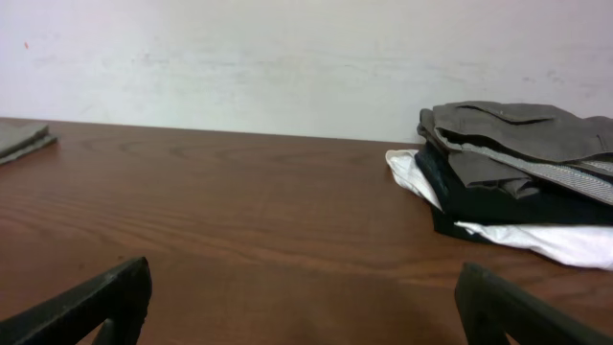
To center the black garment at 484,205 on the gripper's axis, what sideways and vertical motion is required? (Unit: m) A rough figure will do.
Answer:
Right 0.20 metres, down 0.11 metres
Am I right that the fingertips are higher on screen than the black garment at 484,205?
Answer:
No
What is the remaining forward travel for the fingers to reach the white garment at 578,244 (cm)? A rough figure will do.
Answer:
19 centimetres
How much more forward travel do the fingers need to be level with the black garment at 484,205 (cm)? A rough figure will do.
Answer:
22 centimetres
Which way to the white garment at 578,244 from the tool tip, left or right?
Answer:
Right
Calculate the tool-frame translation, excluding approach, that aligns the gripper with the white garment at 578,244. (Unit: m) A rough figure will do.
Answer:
Right 0.29 metres, down 0.14 metres
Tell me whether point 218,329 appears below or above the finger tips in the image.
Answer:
Below
